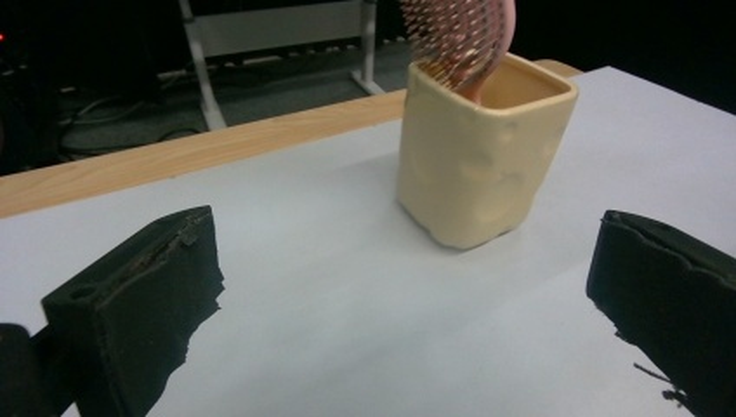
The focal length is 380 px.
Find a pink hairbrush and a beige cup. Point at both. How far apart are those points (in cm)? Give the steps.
Pink hairbrush: at (460, 30), depth ~ 20.2 cm
Beige cup: at (479, 150), depth ~ 20.7 cm
Gap in the image plane ~ 6.5 cm
Depth gap = 20.7 - 20.2 = 0.5 cm
Distance = sqrt(gap in the image plane**2 + depth gap**2) = sqrt(6.5**2 + 0.5**2) = 6.5 cm
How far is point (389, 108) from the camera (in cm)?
46.7
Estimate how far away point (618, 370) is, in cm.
20.8
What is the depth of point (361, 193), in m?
0.314
